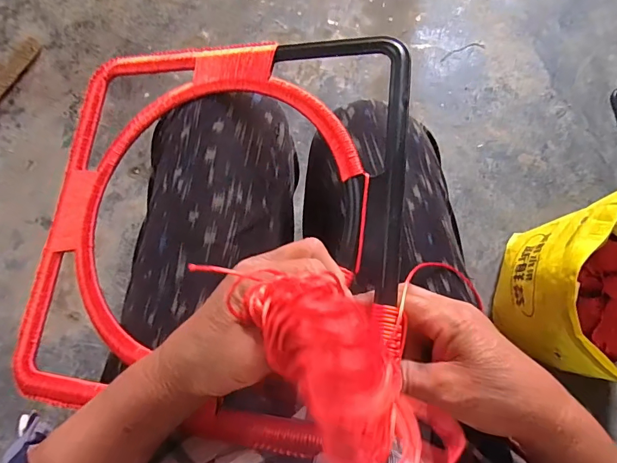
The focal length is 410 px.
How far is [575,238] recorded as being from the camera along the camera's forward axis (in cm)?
55.3

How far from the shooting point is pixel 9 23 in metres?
0.902

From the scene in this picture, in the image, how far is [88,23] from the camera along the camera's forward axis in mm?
923

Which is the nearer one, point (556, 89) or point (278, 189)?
point (278, 189)

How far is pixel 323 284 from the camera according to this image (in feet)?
0.758

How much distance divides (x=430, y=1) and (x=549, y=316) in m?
0.746

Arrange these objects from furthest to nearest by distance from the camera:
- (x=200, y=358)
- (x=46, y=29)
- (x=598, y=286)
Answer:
(x=46, y=29) > (x=598, y=286) > (x=200, y=358)

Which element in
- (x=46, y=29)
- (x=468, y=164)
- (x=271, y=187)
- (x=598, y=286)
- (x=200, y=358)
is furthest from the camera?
(x=46, y=29)

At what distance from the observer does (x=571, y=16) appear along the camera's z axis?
35.94 inches

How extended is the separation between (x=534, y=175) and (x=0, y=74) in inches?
44.74

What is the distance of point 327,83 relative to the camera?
87.5 cm

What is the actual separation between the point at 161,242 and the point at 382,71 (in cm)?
68.5

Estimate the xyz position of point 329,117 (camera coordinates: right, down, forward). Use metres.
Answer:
(0.018, -0.097, 0.342)

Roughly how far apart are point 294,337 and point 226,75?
0.268 meters

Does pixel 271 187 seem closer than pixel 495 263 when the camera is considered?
Yes

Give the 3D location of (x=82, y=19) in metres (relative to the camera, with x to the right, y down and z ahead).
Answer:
(-0.513, -0.482, 0.927)

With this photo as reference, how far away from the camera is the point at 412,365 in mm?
284

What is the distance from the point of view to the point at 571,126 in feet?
2.721

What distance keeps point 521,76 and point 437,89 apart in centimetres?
18.6

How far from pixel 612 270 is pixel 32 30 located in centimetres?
126.8

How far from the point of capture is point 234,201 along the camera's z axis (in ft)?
1.199

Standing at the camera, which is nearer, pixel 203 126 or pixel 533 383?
pixel 533 383

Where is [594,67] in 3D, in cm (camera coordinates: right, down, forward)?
(62.8, -36.0, 86.6)
